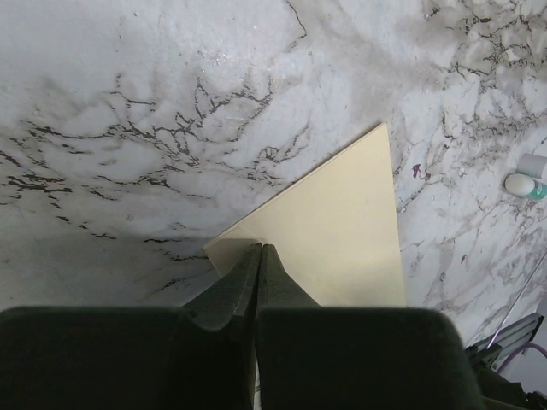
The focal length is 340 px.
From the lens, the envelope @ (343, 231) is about 184 millimetres away.
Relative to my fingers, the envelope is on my right.
